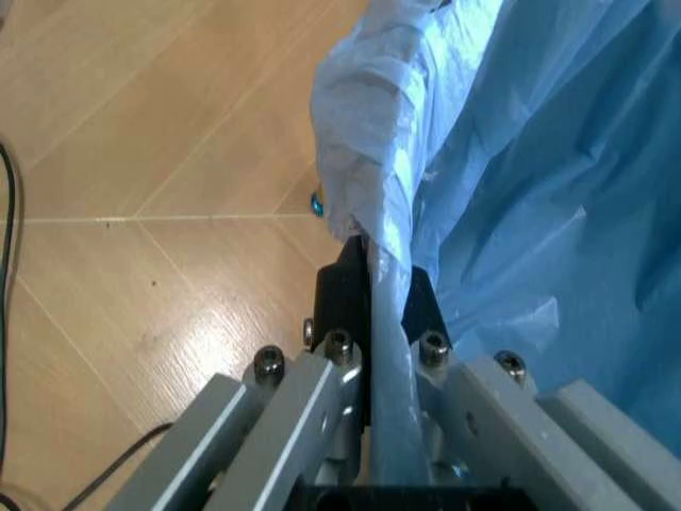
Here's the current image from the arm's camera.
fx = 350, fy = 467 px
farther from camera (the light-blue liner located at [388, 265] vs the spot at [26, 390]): the spot at [26, 390]
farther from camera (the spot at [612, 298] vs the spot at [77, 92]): the spot at [77, 92]
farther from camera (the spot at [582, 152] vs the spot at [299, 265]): the spot at [299, 265]
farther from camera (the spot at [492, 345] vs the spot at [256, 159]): the spot at [256, 159]
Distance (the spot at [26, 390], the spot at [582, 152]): 605 millimeters
